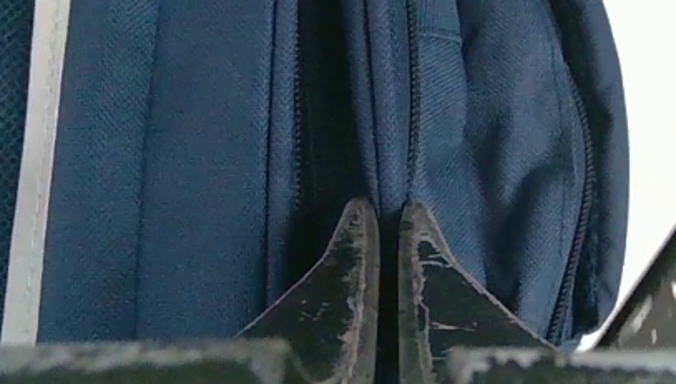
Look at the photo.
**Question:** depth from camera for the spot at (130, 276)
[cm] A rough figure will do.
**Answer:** Somewhere near 15 centimeters.

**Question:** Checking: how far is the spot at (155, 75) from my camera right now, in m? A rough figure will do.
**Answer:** Roughly 0.16 meters.

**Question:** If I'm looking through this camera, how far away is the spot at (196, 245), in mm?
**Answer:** It's roughly 146 millimeters from the lens.

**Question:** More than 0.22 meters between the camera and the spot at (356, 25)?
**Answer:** No

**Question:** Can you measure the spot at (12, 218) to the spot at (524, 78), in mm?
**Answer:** Best guess: 123 millimeters.

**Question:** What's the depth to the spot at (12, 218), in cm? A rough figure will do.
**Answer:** Roughly 16 centimeters from the viewpoint.

